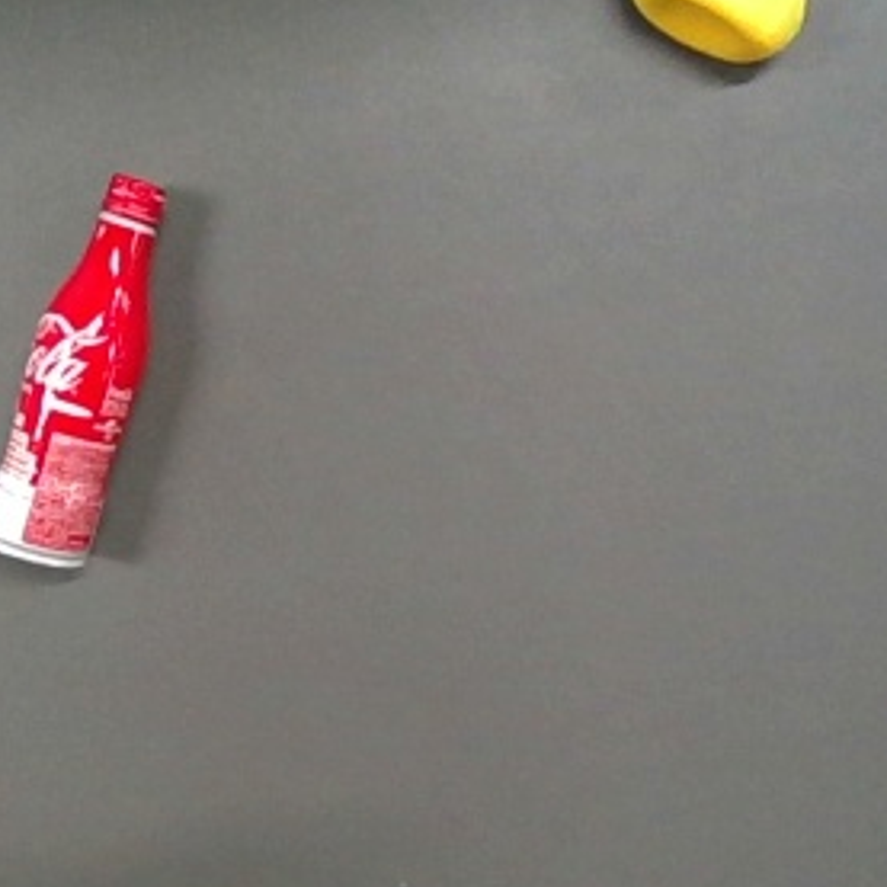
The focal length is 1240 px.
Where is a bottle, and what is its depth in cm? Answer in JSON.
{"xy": [81, 379], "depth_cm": 57.7}
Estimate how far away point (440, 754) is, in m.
0.654
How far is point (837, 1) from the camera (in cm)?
59.9
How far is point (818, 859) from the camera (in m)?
0.661
